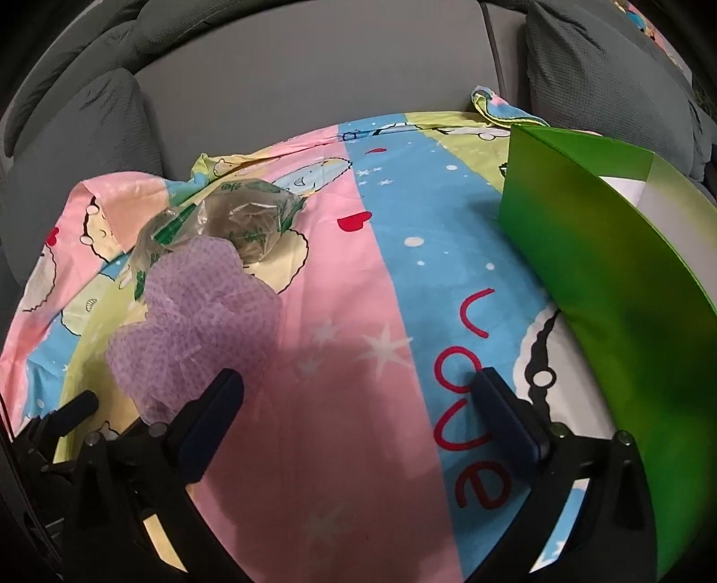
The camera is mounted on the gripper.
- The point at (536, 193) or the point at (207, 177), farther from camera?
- The point at (207, 177).
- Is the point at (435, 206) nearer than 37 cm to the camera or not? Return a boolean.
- True
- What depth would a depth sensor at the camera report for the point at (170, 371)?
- 10.1 cm.
